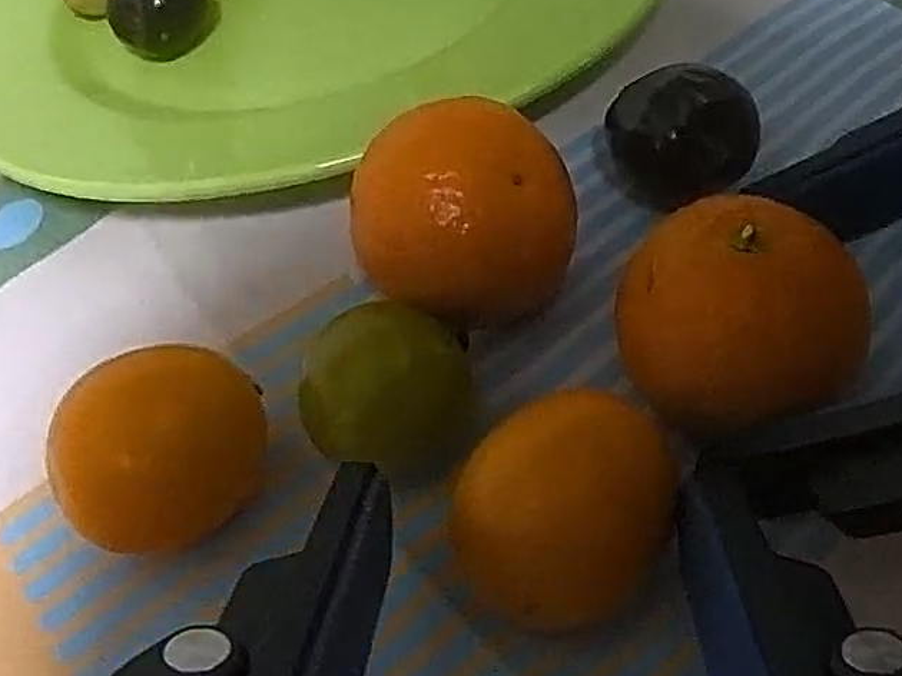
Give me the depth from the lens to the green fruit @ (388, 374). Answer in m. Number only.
0.132
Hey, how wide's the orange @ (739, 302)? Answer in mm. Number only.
40
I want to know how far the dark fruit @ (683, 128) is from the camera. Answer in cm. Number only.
16.6
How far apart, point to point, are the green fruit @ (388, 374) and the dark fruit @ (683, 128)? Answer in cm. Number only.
7.5
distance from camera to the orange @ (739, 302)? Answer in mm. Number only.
125
